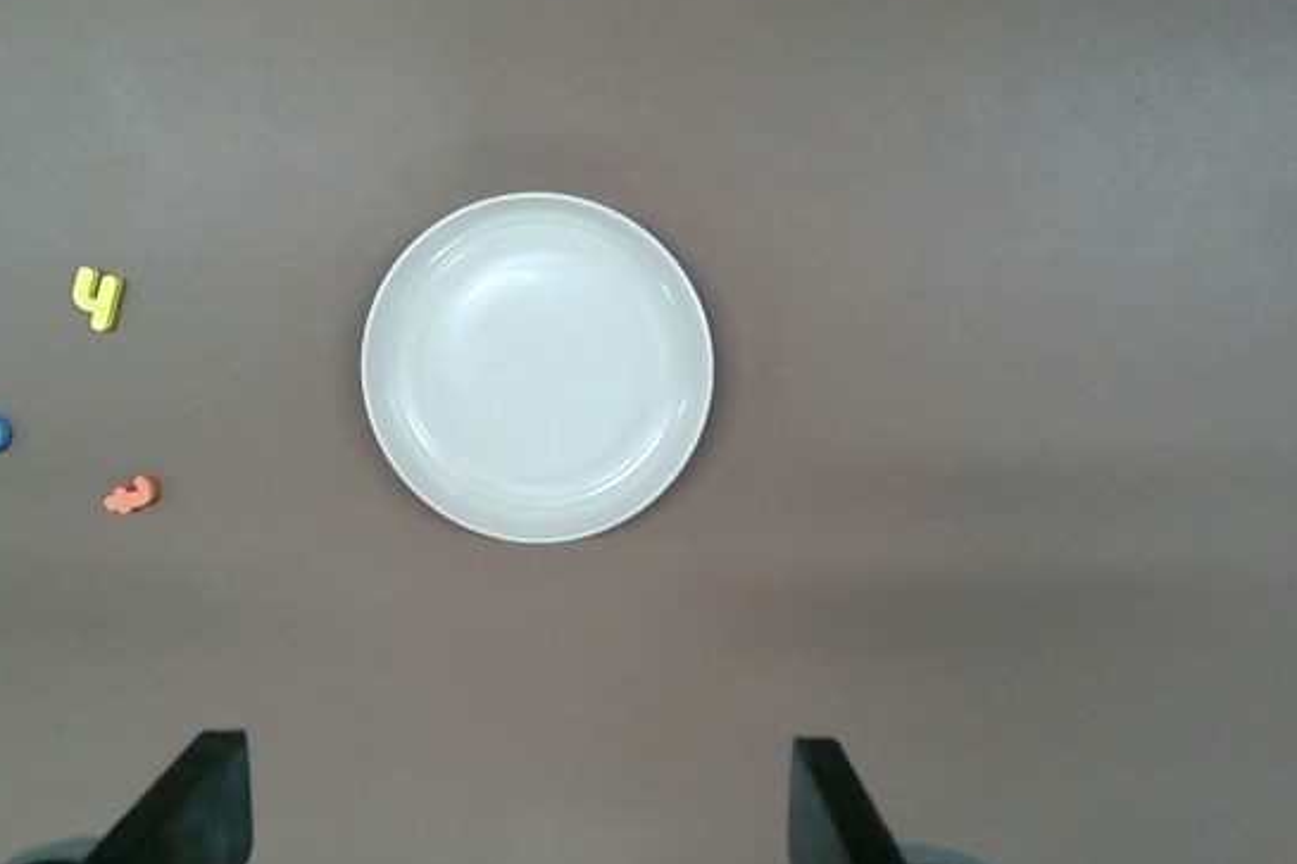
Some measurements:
<question>Give a pixel on a beige plate, and its distance along the optical axis in cm. It may not be in the frame, in which case answer "unknown".</question>
<answer>(539, 370), 53.9 cm</answer>
